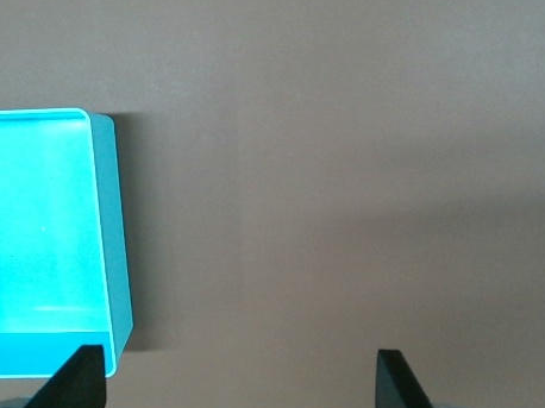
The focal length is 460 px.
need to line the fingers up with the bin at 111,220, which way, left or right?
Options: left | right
left
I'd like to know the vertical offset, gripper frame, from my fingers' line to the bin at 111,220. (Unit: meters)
up 0.003m
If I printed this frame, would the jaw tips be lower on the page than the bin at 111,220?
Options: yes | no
yes
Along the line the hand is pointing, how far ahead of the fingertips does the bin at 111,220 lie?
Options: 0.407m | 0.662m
0.407m
